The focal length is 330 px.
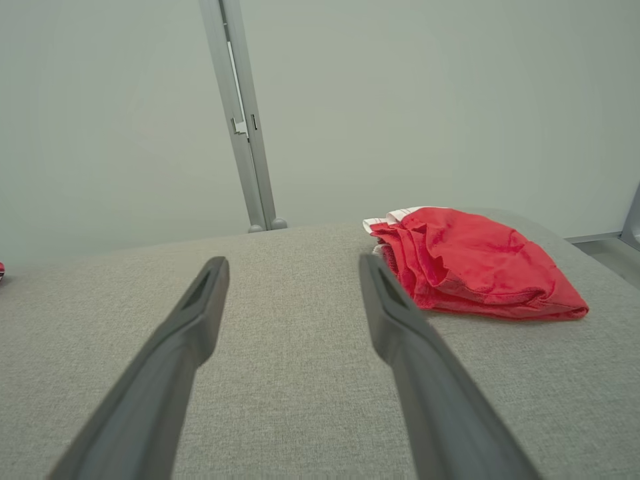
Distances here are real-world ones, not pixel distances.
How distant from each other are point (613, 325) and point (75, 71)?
0.91m

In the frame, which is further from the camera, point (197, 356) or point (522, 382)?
point (522, 382)

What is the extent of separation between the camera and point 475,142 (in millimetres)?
773

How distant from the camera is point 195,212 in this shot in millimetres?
772

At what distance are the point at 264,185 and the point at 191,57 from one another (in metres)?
0.30

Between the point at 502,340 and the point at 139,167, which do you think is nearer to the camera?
the point at 502,340

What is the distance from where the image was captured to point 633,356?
0.26 m

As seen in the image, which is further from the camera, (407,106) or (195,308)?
(407,106)

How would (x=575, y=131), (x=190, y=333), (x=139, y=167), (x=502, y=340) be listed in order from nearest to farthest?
(x=190, y=333) < (x=502, y=340) < (x=139, y=167) < (x=575, y=131)

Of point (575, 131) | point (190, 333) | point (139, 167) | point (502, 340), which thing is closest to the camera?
point (190, 333)

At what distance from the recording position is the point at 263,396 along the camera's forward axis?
240 millimetres

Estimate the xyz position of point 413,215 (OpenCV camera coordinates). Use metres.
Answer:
(0.100, -0.026, 0.373)

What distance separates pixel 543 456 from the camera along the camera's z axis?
205 mm

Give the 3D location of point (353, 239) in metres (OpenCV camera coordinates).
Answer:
(0.043, -0.001, 0.443)

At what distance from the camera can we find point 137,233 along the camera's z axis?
78.3 cm

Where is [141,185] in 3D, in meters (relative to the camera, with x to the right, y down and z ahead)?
(-0.422, -0.130, 0.728)

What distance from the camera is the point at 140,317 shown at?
12.67 inches

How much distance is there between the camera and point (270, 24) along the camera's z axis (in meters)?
0.62

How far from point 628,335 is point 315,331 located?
0.834 feet

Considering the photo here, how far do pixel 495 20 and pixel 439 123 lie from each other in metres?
0.21

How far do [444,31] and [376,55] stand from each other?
0.14 metres

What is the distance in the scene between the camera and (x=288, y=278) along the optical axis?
366 mm

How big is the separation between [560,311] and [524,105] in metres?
0.62
